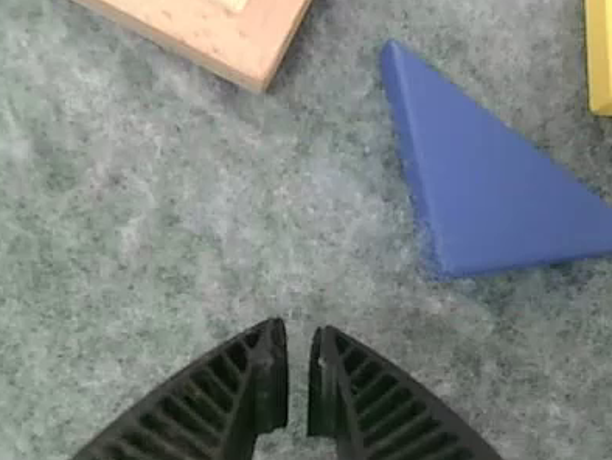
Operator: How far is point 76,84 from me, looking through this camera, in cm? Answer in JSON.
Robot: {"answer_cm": 13.8}
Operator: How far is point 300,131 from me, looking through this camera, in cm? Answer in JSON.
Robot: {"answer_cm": 14.4}
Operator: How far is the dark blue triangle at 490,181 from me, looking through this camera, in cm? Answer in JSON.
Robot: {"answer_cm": 14.0}
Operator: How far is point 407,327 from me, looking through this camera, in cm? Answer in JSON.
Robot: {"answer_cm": 14.4}
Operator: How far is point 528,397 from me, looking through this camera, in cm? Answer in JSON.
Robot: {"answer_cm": 14.7}
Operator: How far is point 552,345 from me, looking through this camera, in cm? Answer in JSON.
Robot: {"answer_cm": 14.9}
